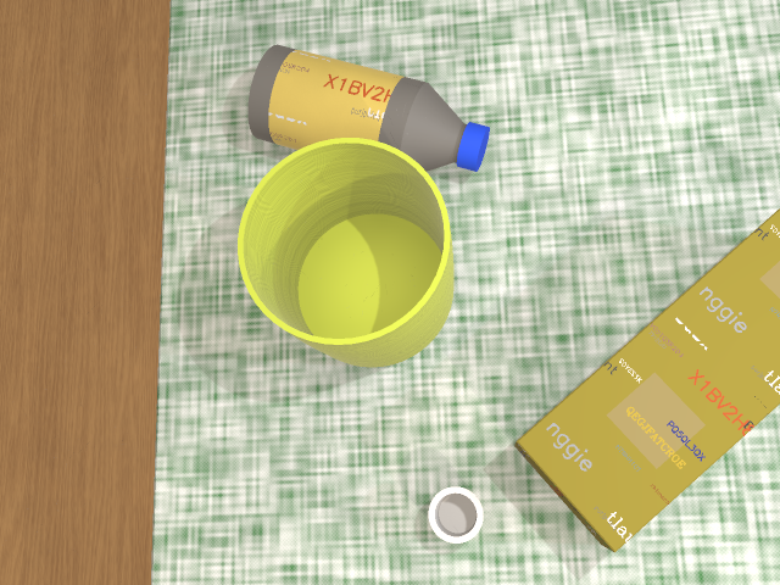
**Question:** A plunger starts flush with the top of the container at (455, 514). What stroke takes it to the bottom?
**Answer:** approximately 2.0 cm

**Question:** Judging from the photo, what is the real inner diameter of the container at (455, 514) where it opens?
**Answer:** approximately 2.5 cm

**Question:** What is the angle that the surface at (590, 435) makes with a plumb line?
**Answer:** approximately 90°

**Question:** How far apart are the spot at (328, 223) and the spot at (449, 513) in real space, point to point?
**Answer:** approximately 20.6 cm

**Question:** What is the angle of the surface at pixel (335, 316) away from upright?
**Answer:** approximately 90°

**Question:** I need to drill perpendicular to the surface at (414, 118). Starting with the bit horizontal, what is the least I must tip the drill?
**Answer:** approximately 57°

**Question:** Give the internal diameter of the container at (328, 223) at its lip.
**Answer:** approximately 11.1 cm

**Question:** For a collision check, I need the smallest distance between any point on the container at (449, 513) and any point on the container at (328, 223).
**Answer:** approximately 8.5 cm

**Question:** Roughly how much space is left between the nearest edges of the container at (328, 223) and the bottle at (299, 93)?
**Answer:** approximately 1.4 cm

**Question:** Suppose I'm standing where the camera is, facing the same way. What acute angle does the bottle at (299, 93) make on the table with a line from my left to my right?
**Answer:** approximately 19°

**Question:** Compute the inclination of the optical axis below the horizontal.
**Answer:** approximately 75°

